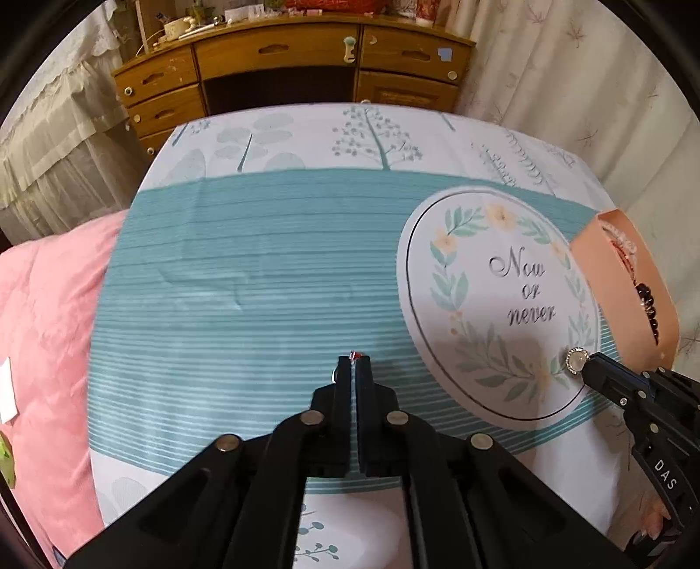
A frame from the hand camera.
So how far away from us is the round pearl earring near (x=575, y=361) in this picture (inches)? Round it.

about 6 inches

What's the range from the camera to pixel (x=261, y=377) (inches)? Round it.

about 5 inches

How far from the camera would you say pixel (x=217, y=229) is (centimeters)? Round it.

about 18 centimeters

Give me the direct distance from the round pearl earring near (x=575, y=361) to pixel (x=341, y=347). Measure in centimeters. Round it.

about 18 centimeters

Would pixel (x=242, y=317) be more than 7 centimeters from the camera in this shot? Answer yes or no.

yes

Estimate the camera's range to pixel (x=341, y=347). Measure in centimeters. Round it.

about 15 centimeters

